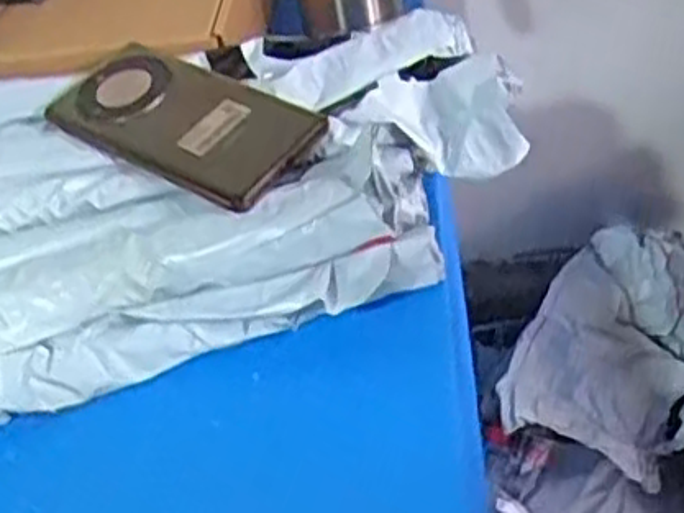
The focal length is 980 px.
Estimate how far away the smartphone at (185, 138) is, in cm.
55.5
